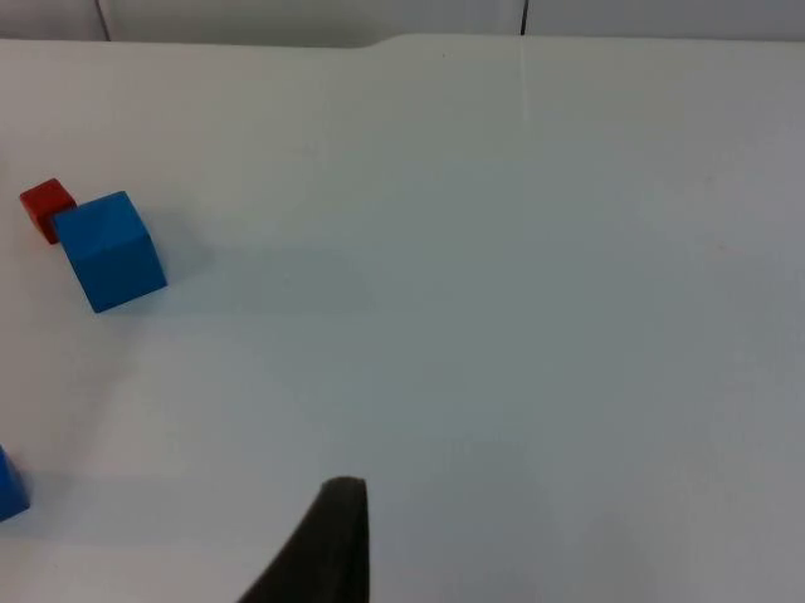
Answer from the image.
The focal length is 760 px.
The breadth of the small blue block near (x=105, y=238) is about 48 millimetres.
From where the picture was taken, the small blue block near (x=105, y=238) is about 478 millimetres away.
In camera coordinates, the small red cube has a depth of 533 millimetres.
